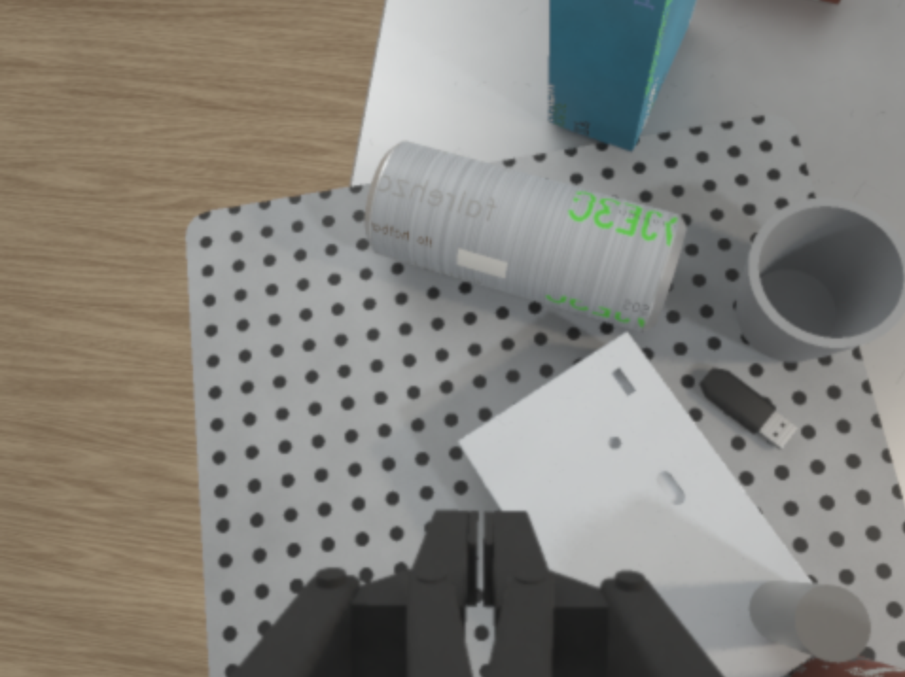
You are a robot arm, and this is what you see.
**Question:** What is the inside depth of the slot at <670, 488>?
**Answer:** ~0.003 meters

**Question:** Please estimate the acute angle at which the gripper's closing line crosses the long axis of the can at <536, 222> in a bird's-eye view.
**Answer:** ~18°

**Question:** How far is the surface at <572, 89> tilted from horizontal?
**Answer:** ~90°

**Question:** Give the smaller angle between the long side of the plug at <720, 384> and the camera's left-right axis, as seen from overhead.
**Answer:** ~41°

